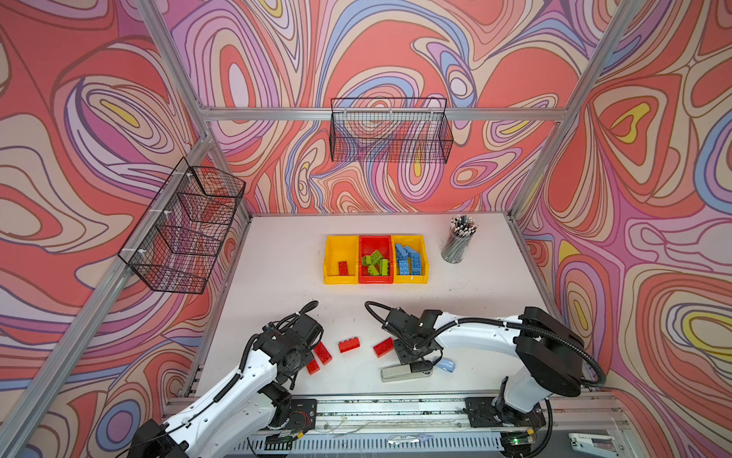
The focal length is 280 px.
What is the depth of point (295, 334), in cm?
63.9
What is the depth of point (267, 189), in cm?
118.0
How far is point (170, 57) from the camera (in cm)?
78.4
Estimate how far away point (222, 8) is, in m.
0.740
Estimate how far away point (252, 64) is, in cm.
83.9
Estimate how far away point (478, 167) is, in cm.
112.7
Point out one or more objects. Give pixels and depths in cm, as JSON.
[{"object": "mesh cup of pencils", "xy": [463, 226], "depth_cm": 95.3}]
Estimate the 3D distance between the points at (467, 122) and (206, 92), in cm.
87.0
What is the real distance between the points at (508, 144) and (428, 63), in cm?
42.6
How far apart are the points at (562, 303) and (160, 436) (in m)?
1.142
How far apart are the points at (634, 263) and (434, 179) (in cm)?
68.5
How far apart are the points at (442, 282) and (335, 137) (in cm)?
64.0
